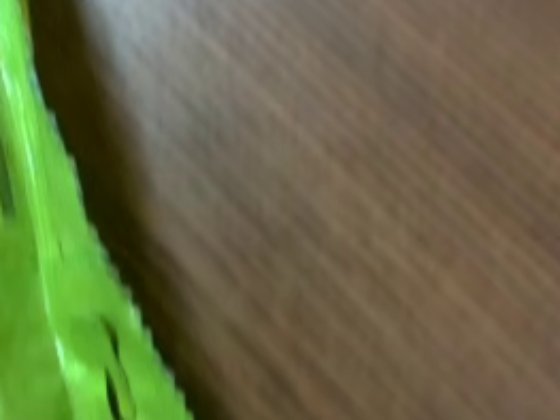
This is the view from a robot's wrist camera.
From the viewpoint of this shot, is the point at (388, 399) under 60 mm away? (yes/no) no
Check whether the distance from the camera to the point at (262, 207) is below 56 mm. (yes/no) no
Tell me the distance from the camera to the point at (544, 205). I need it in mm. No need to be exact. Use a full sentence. Seen from the camera, the point at (544, 205) lies at a depth of 111 mm.
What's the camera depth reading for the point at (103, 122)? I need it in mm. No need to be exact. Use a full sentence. The distance from the camera to the point at (103, 122) comes out to 113 mm.
